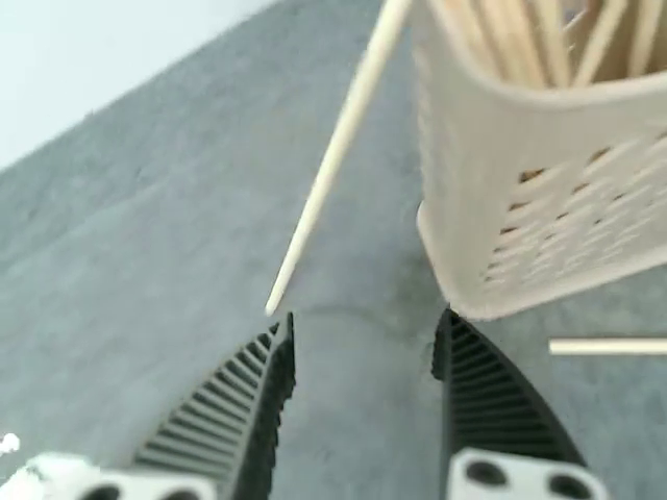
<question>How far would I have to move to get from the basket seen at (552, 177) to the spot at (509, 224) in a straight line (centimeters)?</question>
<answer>about 2.6 cm</answer>
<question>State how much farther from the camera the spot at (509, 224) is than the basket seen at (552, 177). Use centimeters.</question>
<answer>about 2.3 cm</answer>
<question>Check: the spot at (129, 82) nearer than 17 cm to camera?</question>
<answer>no</answer>
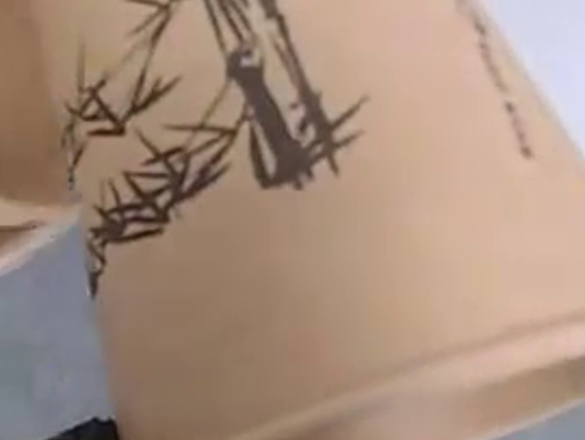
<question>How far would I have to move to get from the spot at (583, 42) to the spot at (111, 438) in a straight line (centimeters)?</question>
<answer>about 38.5 cm</answer>
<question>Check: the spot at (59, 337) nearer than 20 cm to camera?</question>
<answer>no</answer>
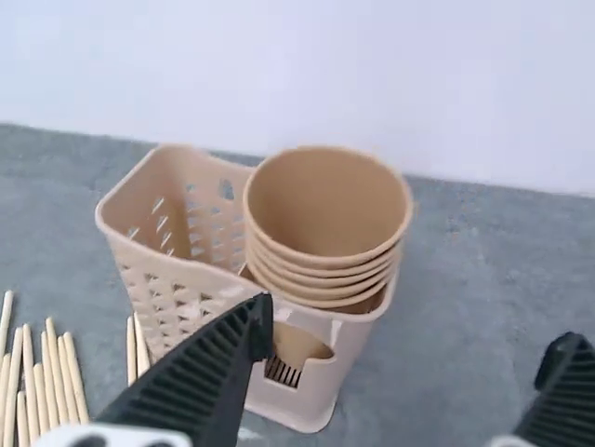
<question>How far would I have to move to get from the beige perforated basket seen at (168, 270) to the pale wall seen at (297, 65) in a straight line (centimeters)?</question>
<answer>about 28.5 cm</answer>
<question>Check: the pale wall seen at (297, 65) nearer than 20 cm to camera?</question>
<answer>no</answer>
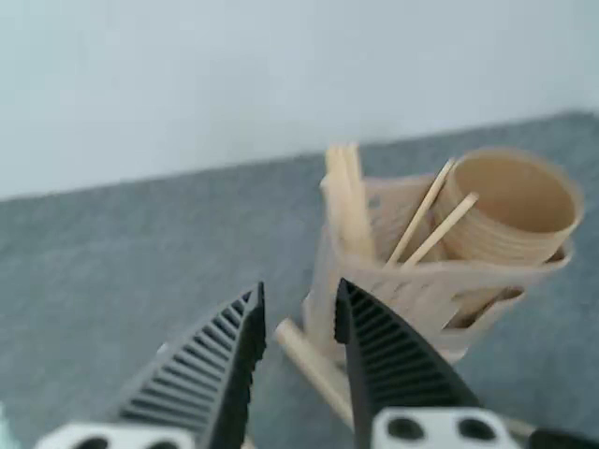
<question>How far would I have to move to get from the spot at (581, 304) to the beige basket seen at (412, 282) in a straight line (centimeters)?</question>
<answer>about 28.8 cm</answer>
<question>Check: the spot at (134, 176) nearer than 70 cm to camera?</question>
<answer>yes</answer>
